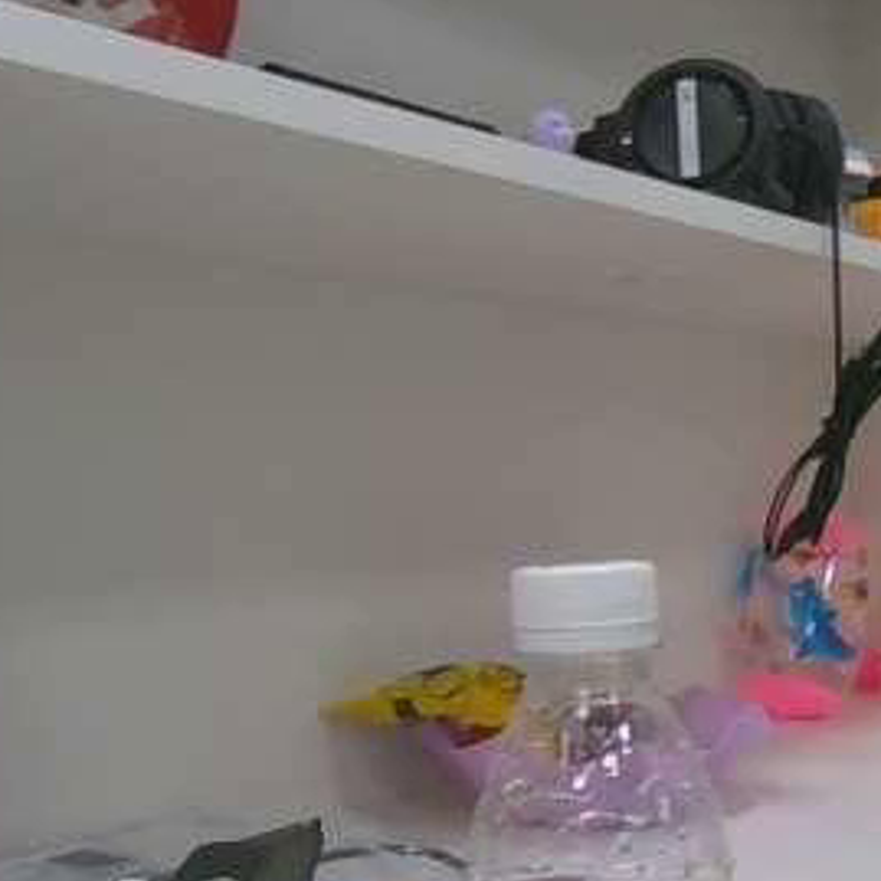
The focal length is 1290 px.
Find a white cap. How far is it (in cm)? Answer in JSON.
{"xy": [568, 607], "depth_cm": 27.1}
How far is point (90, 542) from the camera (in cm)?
65.9
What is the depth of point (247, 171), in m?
0.52
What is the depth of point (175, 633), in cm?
69.7
